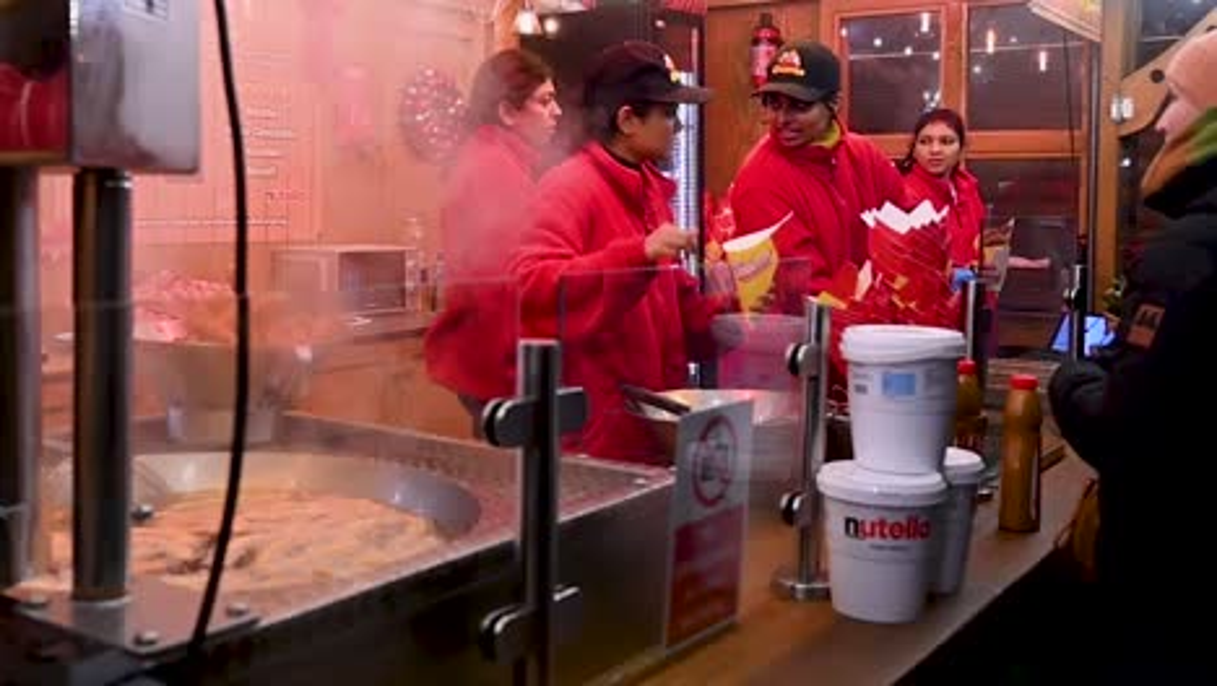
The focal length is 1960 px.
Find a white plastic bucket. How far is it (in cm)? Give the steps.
Location: (880, 539)
Opposite edges: (872, 471), (888, 622)
Size in pixels = √((888 − 872)² + (622 − 471)²) = 152 px
Real size ≈ 22.1 cm
Distance from the camera = focal length × real size ÷ size in pixels = 1960 × 22.1 ÷ 152 = 285.0 cm
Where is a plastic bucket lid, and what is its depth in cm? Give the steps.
Location: (880, 487)
Opposite edges: (817, 479), (945, 492)
Size in pixels = √((945 − 817)² + (492 − 479)²) = 129 px
Real size ≈ 18.4 cm
Distance from the camera = focal length × real size ÷ size in pixels = 1960 × 18.4 ÷ 129 = 279.6 cm
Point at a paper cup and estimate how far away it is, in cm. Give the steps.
Location: (752, 266)
Opposite edges: (750, 307), (758, 232)
Size in pixels = √((758 − 750)² + (307 − 232)²) = 75 px
Real size ≈ 12.7 cm
Distance from the camera = focal length × real size ÷ size in pixels = 1960 × 12.7 ÷ 75 = 331.9 cm
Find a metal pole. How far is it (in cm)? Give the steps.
Location: (100, 388)
Opposite edges: (100, 170), (100, 596)
Size in pixels = 596 − 170 = 426 px
Real size ≈ 46.2 cm
Distance from the camera = focal length × real size ÷ size in pixels = 1960 × 46.2 ÷ 426 = 212.6 cm
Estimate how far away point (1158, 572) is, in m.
2.889
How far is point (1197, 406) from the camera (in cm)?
277.1
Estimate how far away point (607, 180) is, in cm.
396.2
